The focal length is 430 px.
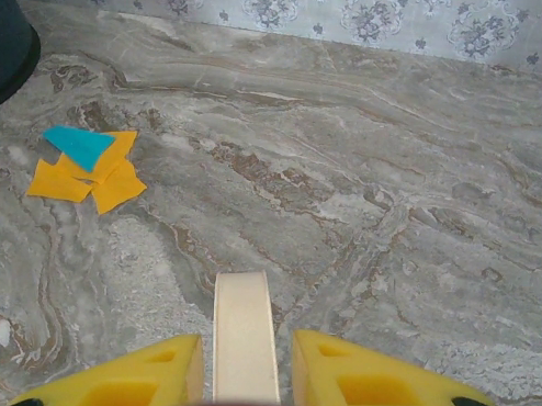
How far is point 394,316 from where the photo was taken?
322mm

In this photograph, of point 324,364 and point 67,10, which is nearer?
point 324,364

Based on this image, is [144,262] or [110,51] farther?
[110,51]

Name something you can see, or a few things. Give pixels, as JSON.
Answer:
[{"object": "cream brush", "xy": [243, 333]}]

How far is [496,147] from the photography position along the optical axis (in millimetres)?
417

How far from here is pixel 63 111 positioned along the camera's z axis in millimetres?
438

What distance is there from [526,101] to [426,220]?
196mm

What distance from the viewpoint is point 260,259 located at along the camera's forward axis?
0.346 meters

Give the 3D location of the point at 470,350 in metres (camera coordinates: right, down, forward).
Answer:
(0.138, 0.103, 0.310)

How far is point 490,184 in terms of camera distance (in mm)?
392

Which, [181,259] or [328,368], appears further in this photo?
[181,259]

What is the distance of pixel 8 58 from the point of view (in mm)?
440

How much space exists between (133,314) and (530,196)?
13.66 inches

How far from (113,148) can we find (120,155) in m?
0.012

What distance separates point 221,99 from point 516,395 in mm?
355

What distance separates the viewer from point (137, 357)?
76 mm

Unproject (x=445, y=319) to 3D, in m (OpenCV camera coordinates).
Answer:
(0.127, 0.085, 0.322)

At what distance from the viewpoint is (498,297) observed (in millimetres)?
332
